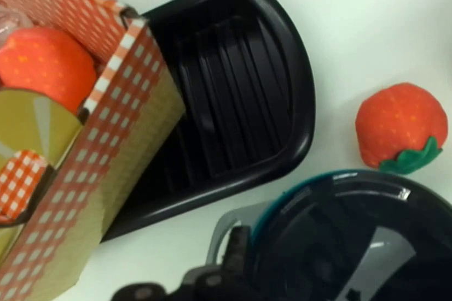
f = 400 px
Determine the distance from the red strawberry at x=401, y=122 to the dark lid at x=341, y=238.
About 90 mm.

Looking at this photo, what's the depth of the red strawberry at x=401, y=122?
About 230 mm.

What's the actual width across the red strawberry at x=401, y=122?
About 55 mm.

How far back from the lens is the dark lid at x=341, y=238?
About 179 mm.

